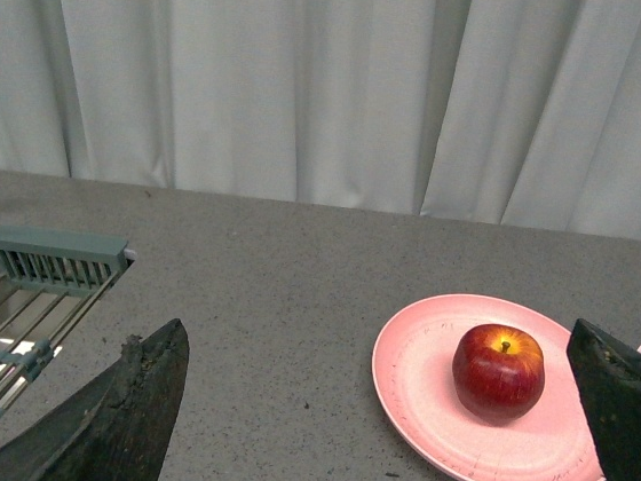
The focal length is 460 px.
Find the distance between point (461,65) and the camera. Report lengths in inches.
=> ~23 inches
From the camera, how far is point (305,12) in inches?
=> ~24 inches
please estimate depth for point (577,194)
Report lengths in inches.
=> ~26 inches
Report the depth value at point (499,391). Report lengths in inches.
=> ~14 inches
Who's farther from the camera here, point (22,362) or point (145,242)?
=> point (145,242)
is the camera less than 13 inches away from point (311,280)
Reply YES or NO.
=> NO
Give an estimate of the distance between point (461,65) and point (145,242). Report lengths in inches.
=> ~19 inches
